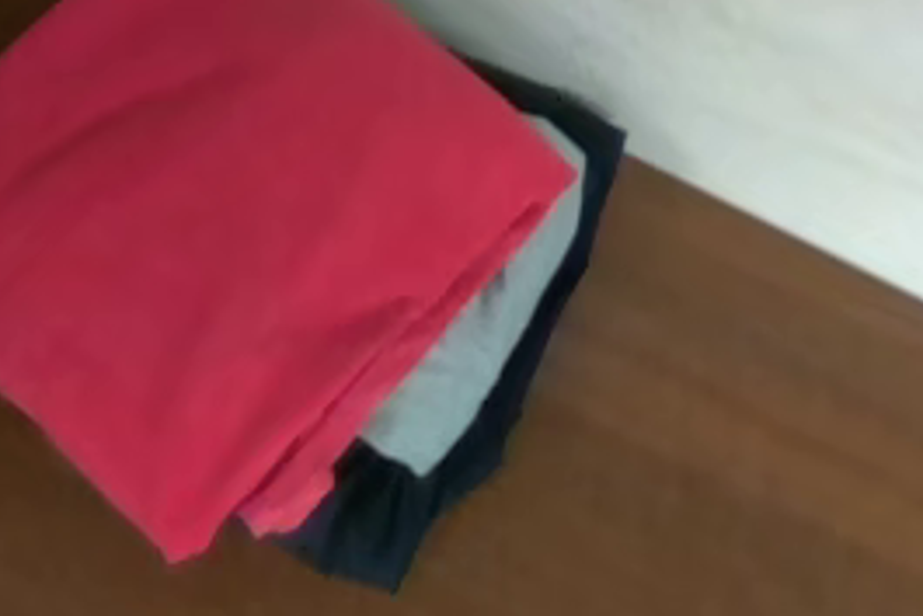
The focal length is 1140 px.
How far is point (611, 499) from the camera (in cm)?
55.4
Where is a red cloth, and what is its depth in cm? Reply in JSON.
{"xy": [196, 224], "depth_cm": 44.5}
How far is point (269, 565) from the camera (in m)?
0.50
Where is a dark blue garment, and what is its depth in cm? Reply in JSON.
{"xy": [360, 537], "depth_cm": 48.9}
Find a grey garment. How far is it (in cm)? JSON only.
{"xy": [430, 408], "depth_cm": 47.0}
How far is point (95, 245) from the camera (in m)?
0.44
